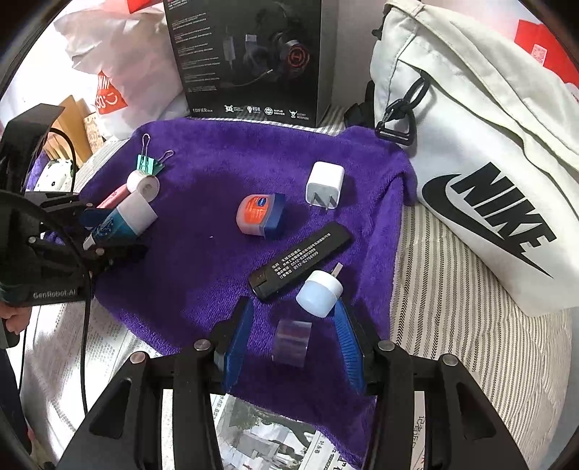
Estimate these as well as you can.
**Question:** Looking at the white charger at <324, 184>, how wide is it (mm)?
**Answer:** Around 27 millimetres, I'd say.

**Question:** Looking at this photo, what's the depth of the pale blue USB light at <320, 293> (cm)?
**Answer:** About 12.7 centimetres.

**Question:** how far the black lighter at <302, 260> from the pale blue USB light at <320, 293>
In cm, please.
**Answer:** Best guess: 2.9 centimetres.

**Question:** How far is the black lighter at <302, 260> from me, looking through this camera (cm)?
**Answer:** Around 14.8 centimetres.

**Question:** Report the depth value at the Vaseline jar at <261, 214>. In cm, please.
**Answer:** I'd say 15.7 centimetres.

